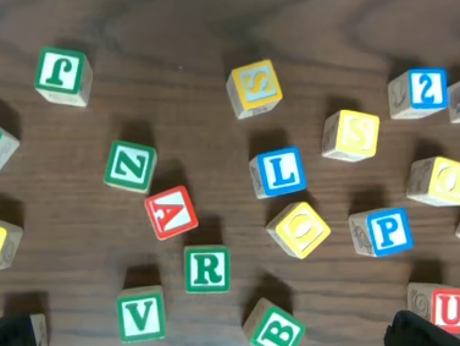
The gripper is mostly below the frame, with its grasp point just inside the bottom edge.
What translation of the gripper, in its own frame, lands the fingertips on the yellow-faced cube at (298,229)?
Right: 0.063 meters; down: 0.071 meters; forward: 0.166 meters

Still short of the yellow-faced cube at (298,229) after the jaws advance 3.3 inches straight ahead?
Yes

